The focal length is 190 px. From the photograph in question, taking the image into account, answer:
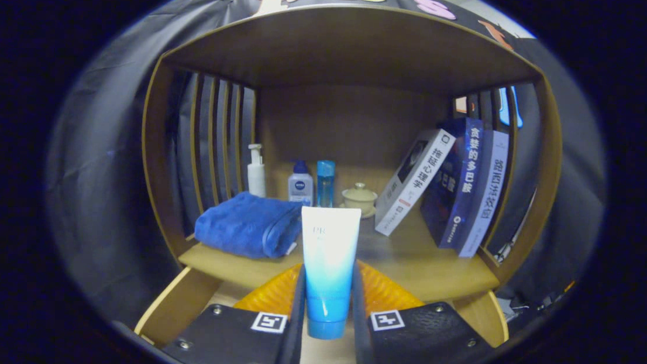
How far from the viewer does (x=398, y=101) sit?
42.8cm

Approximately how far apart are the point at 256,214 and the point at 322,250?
0.207m

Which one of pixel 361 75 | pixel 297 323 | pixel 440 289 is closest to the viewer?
pixel 297 323

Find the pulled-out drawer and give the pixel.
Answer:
(177,306)

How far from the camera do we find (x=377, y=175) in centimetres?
48.4

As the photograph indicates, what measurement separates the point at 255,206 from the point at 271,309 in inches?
11.02

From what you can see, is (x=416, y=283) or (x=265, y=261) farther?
(x=265, y=261)

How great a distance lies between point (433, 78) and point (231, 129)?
45.1cm

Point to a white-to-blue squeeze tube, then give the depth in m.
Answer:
(329, 254), 0.119 m

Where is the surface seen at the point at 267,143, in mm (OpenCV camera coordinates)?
(-156, -122, 504)

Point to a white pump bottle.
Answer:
(255, 172)

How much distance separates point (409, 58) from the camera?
230mm

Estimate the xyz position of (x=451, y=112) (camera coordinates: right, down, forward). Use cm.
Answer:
(34.4, -22.2, 40.2)

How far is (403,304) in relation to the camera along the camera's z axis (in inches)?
2.81

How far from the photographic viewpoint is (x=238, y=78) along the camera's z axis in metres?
0.343

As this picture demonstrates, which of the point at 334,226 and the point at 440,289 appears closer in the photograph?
the point at 334,226

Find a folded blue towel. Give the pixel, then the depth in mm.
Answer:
(250, 225), 264 mm

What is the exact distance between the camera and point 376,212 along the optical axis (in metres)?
0.418

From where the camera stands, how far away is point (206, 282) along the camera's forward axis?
25.3 cm

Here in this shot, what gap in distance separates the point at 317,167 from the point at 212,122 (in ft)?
0.808

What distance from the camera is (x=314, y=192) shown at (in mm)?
481

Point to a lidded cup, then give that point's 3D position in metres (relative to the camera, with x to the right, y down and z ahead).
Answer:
[359,198], at (0.076, 0.040, 0.401)
